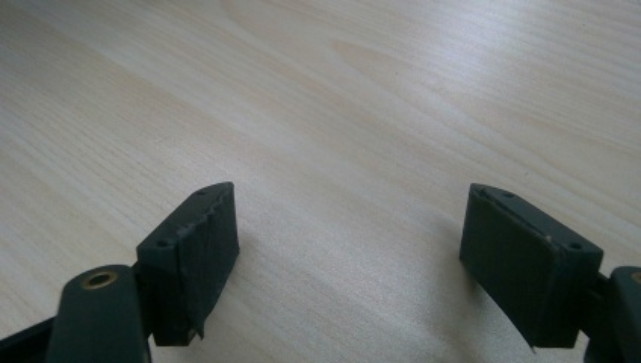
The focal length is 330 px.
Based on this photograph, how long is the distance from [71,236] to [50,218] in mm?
11

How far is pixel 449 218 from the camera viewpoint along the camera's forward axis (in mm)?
111

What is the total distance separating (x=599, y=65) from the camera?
14.9 centimetres

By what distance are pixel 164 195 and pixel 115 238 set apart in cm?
2.0

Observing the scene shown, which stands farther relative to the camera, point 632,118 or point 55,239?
point 632,118

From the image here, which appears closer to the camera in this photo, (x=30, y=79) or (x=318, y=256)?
(x=318, y=256)

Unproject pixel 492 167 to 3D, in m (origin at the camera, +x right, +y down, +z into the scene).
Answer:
(0.064, -0.006, 0.122)

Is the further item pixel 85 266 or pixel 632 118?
pixel 632 118

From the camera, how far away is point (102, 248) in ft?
0.343

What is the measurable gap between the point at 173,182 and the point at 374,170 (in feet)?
0.237

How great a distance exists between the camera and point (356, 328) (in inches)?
3.72

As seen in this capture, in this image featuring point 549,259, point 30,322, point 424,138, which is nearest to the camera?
point 549,259

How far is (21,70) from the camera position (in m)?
0.142

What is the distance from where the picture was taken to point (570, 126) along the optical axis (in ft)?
0.432

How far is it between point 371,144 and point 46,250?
11.5 centimetres

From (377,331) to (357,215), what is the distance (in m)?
0.036

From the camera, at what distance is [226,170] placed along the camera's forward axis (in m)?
0.119

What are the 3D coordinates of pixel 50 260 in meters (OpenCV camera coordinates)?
(-0.085, 0.025, 0.102)

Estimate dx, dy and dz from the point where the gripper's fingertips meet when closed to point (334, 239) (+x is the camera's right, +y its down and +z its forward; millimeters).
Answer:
(-4, 10, -5)

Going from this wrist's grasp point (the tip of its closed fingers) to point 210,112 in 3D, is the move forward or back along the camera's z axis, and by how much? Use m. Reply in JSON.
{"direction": "forward", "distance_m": 0.020}

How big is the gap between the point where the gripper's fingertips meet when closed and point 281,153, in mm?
32

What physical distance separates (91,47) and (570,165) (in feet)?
0.686

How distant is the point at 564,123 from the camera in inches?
5.21

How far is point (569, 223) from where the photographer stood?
0.111 meters

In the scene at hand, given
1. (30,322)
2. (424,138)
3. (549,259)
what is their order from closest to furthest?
(549,259) < (30,322) < (424,138)

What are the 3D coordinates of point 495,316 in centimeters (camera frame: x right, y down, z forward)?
(5.2, 4.0, 9.6)

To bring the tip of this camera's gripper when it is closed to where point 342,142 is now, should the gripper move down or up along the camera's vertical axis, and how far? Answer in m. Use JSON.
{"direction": "up", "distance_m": 0.023}
